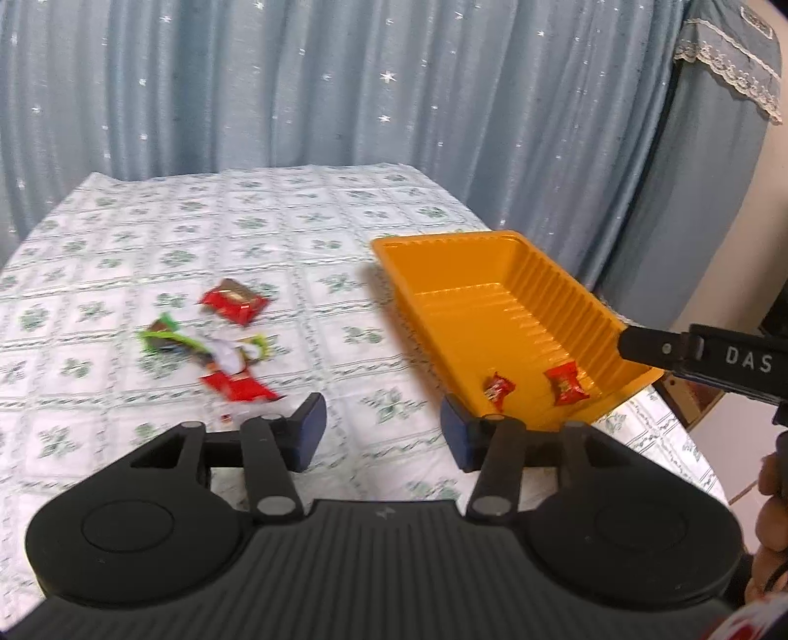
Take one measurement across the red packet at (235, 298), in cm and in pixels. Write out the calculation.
Real span ~ 3.6 cm
Edge pixels: (225, 317), (243, 285)
Span in pixels = sqrt((243 - 225)**2 + (317 - 285)**2) = 37 px
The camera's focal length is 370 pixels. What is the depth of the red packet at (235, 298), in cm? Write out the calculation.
Distance = focal length * real span / span in pixels = 370 * 3.6 / 37 = 36.0 cm
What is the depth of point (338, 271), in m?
0.448
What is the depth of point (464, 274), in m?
0.451
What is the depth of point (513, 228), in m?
1.207
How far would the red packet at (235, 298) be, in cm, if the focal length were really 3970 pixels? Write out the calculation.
Distance = focal length * real span / span in pixels = 3970 * 3.6 / 37 = 386.3 cm
